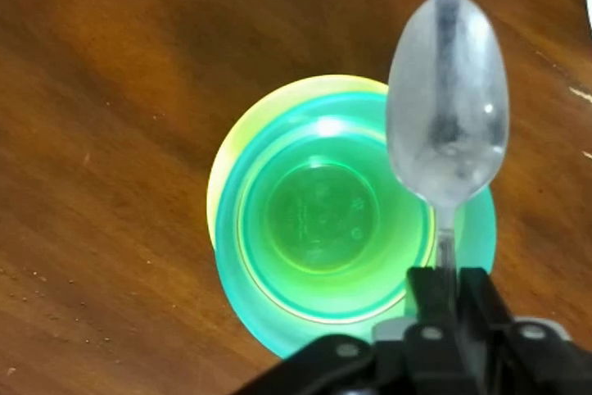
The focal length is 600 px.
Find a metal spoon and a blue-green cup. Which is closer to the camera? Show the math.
Metal spoon: pixel (447, 107), depth ≈ 17.1 cm
Blue-green cup: pixel (321, 218), depth ≈ 31.3 cm
Compare the depths: 17.1 < 31.3
Closer to the camera: metal spoon
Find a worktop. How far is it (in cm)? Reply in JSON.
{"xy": [17, 312], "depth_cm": 30.7}
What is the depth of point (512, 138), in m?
0.332
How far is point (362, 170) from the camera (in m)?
0.306
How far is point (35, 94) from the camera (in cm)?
30.0
